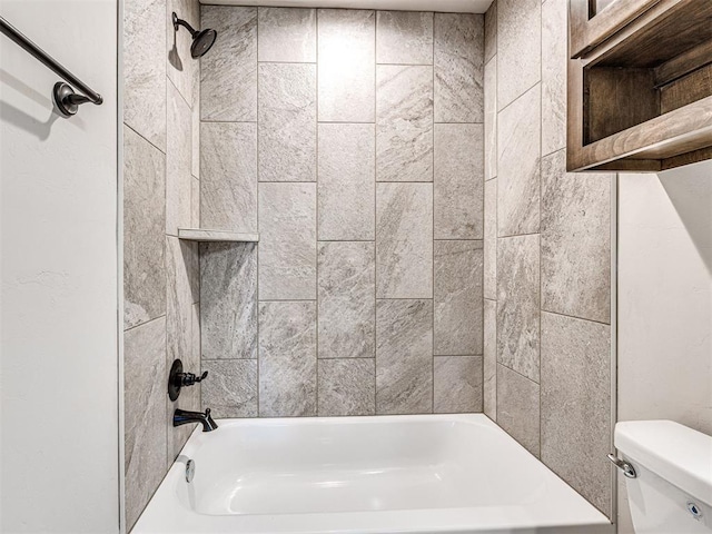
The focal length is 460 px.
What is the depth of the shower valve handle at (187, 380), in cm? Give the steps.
Edge pixels: (182, 363), (168, 397)
Actual size ≈ 13.4 cm
Size in the image = sqrt((182 - 168)^2 + (397 - 363)^2) = 37 px
Depth = focal length * actual size / size in the image = 460 * 13.4 / 37 = 166.6 cm
